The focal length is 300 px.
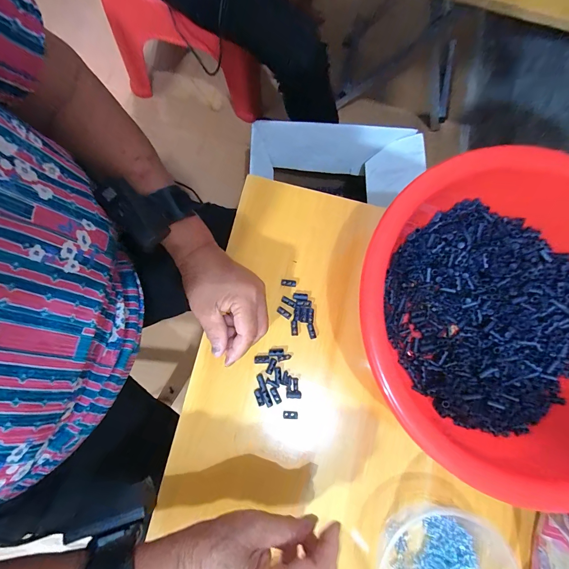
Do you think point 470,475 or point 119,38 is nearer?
point 470,475

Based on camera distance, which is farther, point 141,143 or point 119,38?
point 119,38

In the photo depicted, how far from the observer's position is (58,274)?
23.4 centimetres

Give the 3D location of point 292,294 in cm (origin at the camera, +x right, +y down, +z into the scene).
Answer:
(1.0, 1.3, 38.4)

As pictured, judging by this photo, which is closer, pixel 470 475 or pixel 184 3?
pixel 470 475

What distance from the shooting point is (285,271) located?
1.278 ft

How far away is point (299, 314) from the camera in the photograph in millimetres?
377

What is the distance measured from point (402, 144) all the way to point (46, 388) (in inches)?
29.73

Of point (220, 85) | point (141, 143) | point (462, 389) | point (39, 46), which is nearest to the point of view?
point (39, 46)

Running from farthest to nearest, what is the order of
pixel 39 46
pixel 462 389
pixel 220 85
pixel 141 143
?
pixel 220 85, pixel 462 389, pixel 141 143, pixel 39 46

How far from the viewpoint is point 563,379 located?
1.191 feet

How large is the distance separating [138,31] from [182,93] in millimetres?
249

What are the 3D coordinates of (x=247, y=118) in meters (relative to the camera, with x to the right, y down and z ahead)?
(-0.111, -0.493, 0.907)

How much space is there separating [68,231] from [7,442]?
15.1 centimetres

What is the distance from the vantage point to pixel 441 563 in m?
0.33

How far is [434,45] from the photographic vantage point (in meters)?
0.82

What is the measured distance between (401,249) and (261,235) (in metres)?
0.18

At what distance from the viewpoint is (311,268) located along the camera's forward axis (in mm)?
392

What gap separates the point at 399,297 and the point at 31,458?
38.4 cm

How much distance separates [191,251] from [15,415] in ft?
0.62

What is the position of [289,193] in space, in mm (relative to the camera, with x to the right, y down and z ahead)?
(6, -122, 406)

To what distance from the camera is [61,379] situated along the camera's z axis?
242mm

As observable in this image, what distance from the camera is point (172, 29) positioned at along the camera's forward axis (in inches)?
26.15
